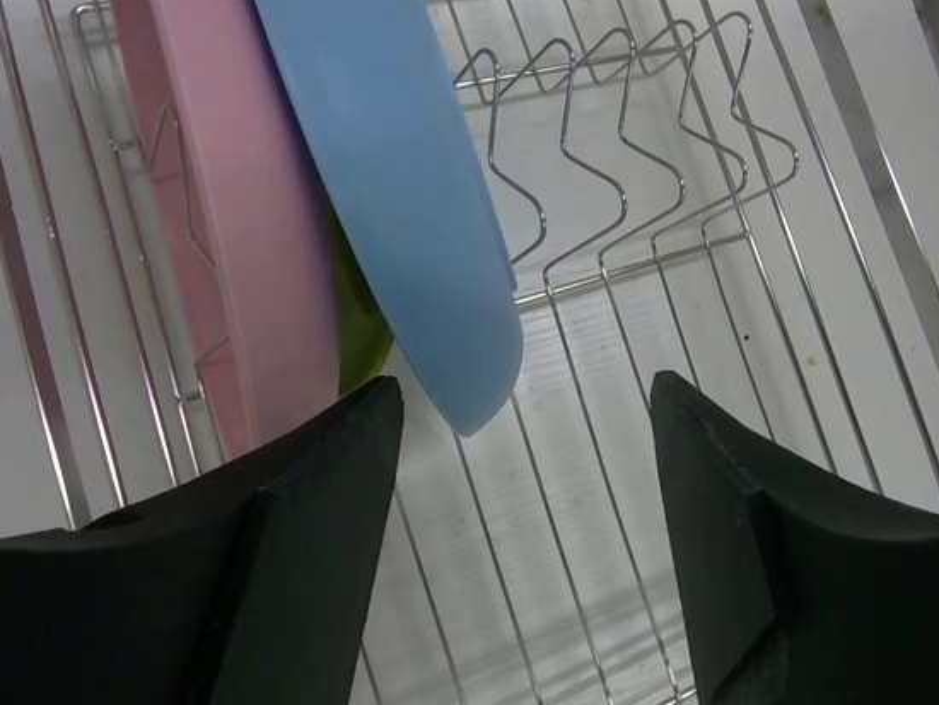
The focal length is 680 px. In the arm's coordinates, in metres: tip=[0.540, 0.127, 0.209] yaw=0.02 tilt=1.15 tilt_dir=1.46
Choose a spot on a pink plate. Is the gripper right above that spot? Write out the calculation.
Pink plate: pixel (205, 174)
Going straight down, the gripper lands at: (509, 396)
Error right in the picture ≈ -0.064 m
Error up in the picture ≈ 0.032 m
Picture right, in the arm's axes = (cos(yaw), sin(yaw)) = (cos(0.02), sin(0.02)) = (1.000, 0.020)
Picture up, in the arm's axes = (-sin(yaw), cos(yaw)) = (-0.020, 1.000)
Move = error right × picture right + error up × picture up = -0.064 × (1.000, 0.020) + 0.032 × (-0.020, 1.000) = (-0.065, 0.031) m
New position = tip + move = (0.540, 0.127) + (-0.065, 0.031) = (0.475, 0.158) m
Length of the move = √((-0.065)² + 0.031²) = 0.072 m
Lined up (within 0.02 m)? 0.072 ≥ 0.02, so no
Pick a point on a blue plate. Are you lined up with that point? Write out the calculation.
Blue plate: pixel (384, 142)
Going straight down, the gripper lands at: (509, 396)
Error right in the picture ≈ -0.034 m
Error up in the picture ≈ 0.042 m
Picture right, in the arm's axes = (cos(yaw), sin(yaw)) = (cos(0.02), sin(0.02)) = (1.000, 0.020)
Picture up, in the arm's axes = (-sin(yaw), cos(yaw)) = (-0.020, 1.000)
Move = error right × picture right + error up × picture up = -0.034 × (1.000, 0.020) + 0.042 × (-0.020, 1.000) = (-0.035, 0.041) m
New position = tip + move = (0.540, 0.127) + (-0.035, 0.041) = (0.505, 0.168) m
Length of the move = √((-0.035)² + 0.041²) = 0.054 m
Lined up (within 0.02 m)? 0.054 ≥ 0.02, so no
